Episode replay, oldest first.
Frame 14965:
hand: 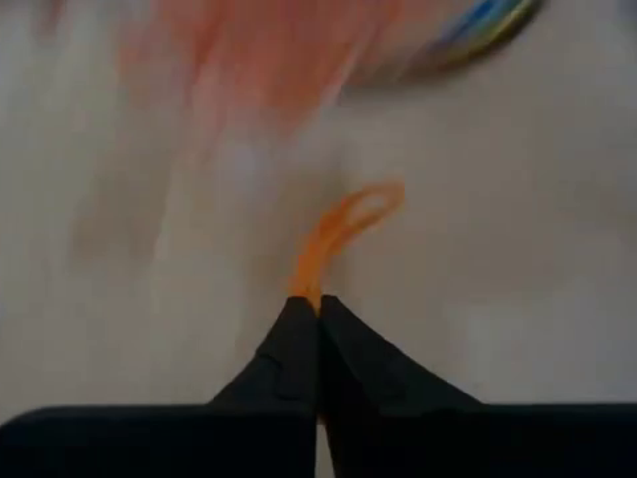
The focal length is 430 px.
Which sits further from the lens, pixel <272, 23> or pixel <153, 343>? pixel <272, 23>
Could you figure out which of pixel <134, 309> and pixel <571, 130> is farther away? pixel <571, 130>
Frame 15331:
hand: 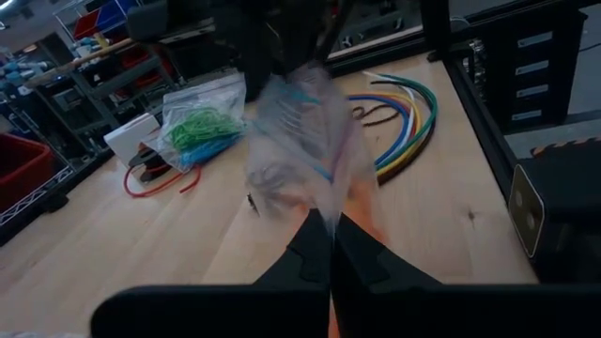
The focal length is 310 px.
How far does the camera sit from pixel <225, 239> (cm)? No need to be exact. 31 centimetres
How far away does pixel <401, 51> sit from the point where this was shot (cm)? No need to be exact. 54 centimetres
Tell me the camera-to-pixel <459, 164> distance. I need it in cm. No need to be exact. 27 centimetres
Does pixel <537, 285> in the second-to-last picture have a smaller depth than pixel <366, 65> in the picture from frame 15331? yes
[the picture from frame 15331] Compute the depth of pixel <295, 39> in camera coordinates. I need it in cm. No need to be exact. 18 centimetres
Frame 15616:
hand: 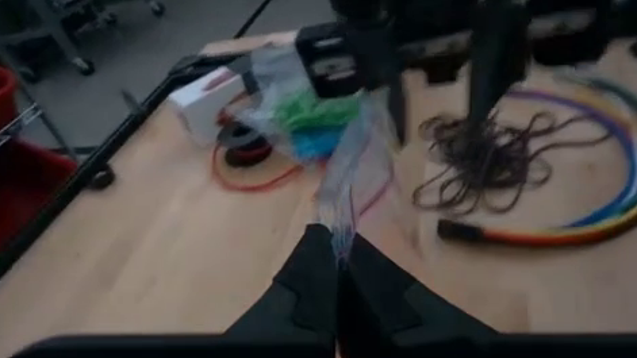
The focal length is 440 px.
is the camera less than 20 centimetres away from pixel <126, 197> no
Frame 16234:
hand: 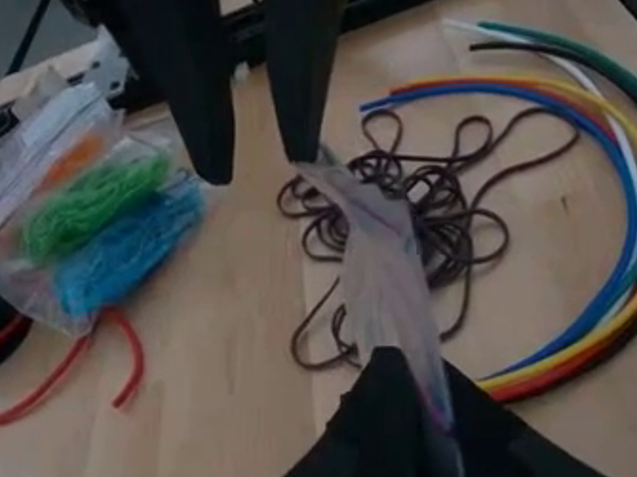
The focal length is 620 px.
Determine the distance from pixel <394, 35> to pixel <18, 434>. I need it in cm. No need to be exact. 39 centimetres
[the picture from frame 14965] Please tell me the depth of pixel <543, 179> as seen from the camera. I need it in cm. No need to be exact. 20 centimetres
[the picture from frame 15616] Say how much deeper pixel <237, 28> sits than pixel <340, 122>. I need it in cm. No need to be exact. 270 centimetres
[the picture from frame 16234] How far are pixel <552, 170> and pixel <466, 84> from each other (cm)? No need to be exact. 10 centimetres
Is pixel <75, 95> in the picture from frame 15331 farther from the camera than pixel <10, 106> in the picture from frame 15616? yes
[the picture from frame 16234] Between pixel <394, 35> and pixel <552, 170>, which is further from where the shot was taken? pixel <394, 35>
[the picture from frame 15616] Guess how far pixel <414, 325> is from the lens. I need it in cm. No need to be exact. 6 centimetres
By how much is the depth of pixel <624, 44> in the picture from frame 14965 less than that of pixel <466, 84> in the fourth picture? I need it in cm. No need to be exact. 18 centimetres
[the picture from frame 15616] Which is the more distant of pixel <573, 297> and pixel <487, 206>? pixel <487, 206>
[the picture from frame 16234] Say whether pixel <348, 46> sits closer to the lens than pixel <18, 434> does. no
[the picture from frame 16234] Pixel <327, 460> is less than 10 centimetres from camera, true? yes
